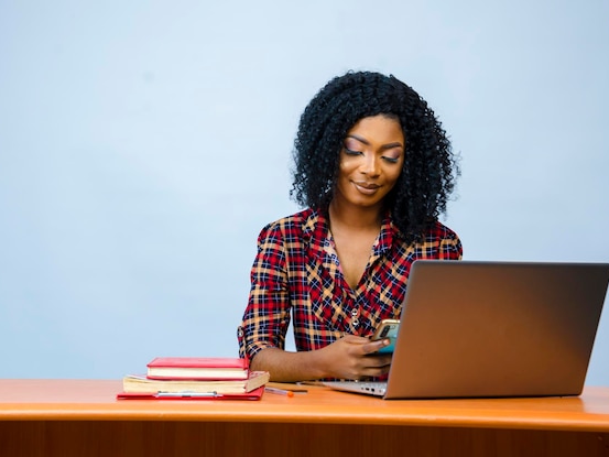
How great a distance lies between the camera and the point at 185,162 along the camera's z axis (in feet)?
12.0

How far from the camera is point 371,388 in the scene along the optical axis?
168 centimetres

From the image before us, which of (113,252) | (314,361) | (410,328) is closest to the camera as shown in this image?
(410,328)

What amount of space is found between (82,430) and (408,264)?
93 centimetres

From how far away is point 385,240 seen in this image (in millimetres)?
2422

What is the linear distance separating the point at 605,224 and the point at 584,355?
198 cm

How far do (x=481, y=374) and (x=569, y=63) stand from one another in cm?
225

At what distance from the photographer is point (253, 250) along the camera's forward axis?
3649 millimetres

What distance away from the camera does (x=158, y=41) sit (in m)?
3.69

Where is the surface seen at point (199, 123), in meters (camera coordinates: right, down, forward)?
(-0.37, -0.37, 3.66)

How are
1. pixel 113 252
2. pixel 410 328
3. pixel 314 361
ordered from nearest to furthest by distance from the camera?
pixel 410 328
pixel 314 361
pixel 113 252

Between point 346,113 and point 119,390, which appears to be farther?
point 346,113

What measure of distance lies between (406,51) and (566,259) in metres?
0.92

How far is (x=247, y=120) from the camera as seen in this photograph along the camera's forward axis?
366 cm

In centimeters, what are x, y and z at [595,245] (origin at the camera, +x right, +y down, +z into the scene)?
(101, 6, 360)

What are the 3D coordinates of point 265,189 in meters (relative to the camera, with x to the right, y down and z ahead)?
(-0.14, -0.14, 3.64)

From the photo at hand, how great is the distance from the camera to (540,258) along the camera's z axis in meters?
3.59

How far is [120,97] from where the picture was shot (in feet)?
12.0

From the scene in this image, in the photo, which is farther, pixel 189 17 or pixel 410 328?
pixel 189 17

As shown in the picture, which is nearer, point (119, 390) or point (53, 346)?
point (119, 390)

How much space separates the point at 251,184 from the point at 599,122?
1.24 meters

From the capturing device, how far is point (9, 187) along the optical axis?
11.8 ft

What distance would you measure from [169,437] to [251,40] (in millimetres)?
2171
